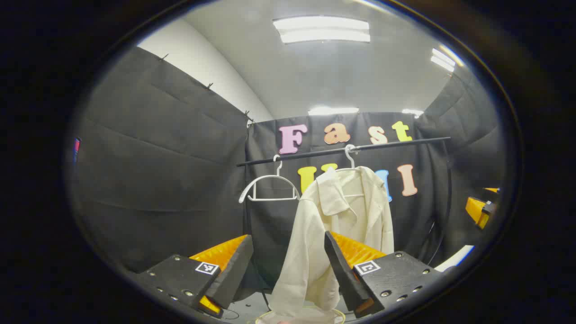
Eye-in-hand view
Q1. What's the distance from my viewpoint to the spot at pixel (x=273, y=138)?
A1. 1.48 m

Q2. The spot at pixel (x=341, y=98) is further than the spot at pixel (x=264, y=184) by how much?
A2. 1.48 m

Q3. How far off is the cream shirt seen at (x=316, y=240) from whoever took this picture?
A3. 0.33 m

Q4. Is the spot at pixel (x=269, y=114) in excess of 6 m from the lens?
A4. No

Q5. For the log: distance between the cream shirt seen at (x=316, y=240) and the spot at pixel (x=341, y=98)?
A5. 3.34 m

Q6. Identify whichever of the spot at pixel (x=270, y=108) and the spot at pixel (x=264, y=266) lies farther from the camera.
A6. The spot at pixel (x=270, y=108)

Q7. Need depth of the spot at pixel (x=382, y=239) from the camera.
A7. 0.35 m

